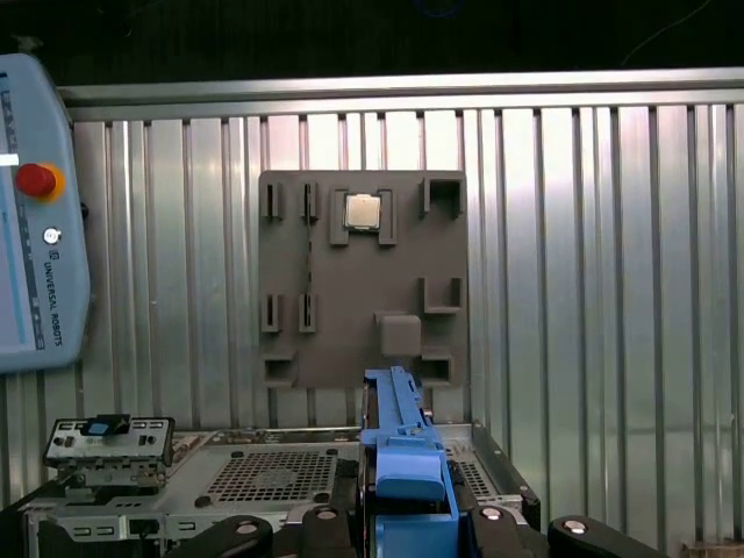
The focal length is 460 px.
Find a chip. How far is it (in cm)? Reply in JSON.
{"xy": [360, 210], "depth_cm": 44.5}
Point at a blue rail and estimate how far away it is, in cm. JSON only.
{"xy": [401, 448], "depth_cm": 13.1}
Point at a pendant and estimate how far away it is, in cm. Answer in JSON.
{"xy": [29, 233], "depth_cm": 42.7}
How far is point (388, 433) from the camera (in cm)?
14.9
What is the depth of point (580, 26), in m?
1.293
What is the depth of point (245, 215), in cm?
46.4
